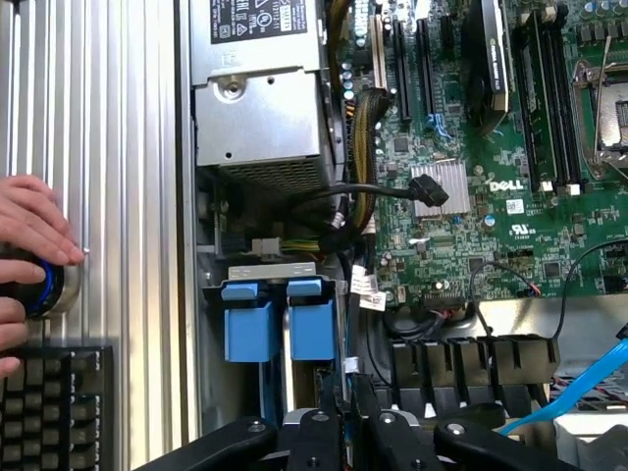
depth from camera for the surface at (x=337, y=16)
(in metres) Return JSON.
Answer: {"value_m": 0.286}
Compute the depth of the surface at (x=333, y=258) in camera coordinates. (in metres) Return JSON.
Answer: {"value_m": 0.306}
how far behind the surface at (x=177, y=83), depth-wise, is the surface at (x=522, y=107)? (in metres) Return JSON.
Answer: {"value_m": 0.127}
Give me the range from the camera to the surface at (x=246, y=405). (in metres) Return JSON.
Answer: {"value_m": 0.250}
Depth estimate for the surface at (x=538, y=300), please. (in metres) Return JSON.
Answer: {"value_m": 0.323}
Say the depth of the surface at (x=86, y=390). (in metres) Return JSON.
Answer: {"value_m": 0.338}
